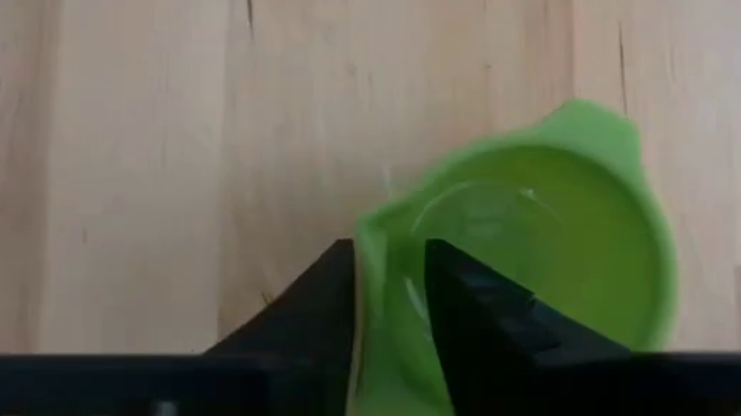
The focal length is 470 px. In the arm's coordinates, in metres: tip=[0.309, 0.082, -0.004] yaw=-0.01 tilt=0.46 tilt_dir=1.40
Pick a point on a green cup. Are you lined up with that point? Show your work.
Green cup: pixel (537, 200)
Going straight down, the gripper lands at: (391, 254)
Offset right in the image: about 0.038 m
Offset up in the image: about 0.013 m
Image right, in the arm's axes = (cos(yaw), sin(yaw)) = (cos(-0.01), sin(-0.01)) = (1.000, -0.010)
Image up, in the arm's axes = (-sin(yaw), cos(yaw)) = (0.010, 1.000)
Move = offset right * image right + offset up * image up = 0.038 * (1.000, -0.010) + 0.013 * (0.010, 1.000) = (0.038, 0.013) m
Target = tip + move = (0.309, 0.082) + (0.038, 0.013) = (0.347, 0.095) m
Distance to move = sqrt(0.038^2 + 0.013^2) = 0.040 m
Lined up (within 0.02 m)? 0.040 >= 0.02, so no
